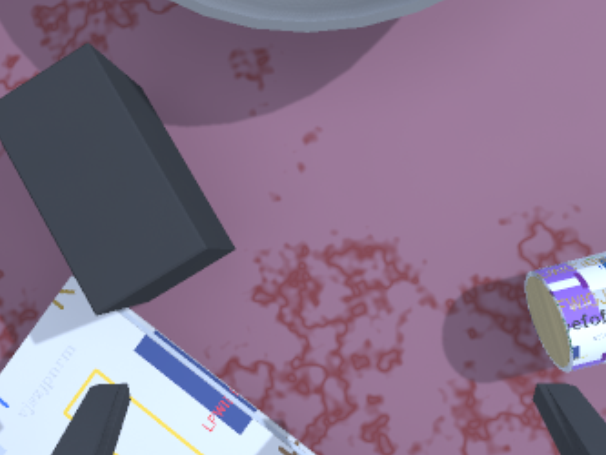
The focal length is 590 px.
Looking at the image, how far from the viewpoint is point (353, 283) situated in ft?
0.701

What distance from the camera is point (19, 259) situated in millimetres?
221

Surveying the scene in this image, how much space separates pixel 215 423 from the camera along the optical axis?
0.202 m

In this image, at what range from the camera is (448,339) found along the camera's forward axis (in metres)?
0.211

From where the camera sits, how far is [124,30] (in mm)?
222

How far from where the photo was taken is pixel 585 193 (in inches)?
8.29

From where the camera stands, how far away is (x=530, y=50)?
0.701 feet

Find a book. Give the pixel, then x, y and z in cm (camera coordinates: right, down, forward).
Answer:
(175, 452), at (-4.4, 7.8, 20.2)

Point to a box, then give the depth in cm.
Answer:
(108,181), 16.8 cm

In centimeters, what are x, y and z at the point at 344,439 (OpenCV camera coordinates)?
(1.4, 7.5, 21.2)

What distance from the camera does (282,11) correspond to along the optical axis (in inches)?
7.42
